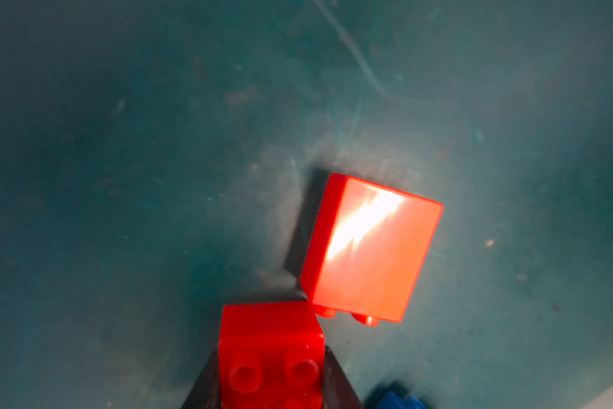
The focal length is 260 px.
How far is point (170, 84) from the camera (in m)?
0.078
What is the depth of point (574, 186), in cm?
10.0
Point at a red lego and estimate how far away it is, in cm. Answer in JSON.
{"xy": [272, 338], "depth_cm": 7.6}
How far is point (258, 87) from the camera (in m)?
0.081
